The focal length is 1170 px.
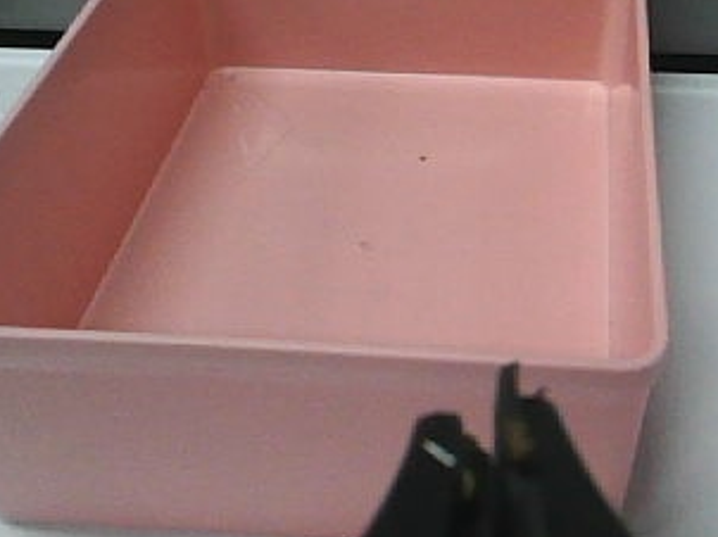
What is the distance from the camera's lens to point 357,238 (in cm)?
54.0

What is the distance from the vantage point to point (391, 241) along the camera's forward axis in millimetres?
537

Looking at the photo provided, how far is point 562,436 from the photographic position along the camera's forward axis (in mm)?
104

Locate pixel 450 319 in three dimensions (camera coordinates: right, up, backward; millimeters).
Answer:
(39, -22, -498)

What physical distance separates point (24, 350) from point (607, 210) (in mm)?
283

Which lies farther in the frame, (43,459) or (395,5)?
(395,5)

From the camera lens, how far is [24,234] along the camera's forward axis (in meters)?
0.462

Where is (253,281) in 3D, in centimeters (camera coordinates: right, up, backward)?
(-4.6, -0.5, -52.3)

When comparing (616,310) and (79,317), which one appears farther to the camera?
(79,317)

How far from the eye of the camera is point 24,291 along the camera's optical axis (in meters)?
0.465

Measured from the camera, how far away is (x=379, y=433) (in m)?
0.373

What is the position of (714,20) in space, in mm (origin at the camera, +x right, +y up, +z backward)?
(195, 136, -623)

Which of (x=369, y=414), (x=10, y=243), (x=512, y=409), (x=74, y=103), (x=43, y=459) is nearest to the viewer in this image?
(x=512, y=409)

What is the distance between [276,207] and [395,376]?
223 mm

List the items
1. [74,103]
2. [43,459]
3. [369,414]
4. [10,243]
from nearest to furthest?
1. [369,414]
2. [43,459]
3. [10,243]
4. [74,103]

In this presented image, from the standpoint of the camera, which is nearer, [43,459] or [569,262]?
[43,459]

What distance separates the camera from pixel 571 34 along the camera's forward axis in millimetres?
606

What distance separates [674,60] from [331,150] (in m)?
0.208

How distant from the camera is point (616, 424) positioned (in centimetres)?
35.4

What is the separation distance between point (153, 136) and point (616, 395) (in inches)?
12.20

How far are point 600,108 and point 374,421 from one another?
0.296 m

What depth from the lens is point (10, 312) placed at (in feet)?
1.498
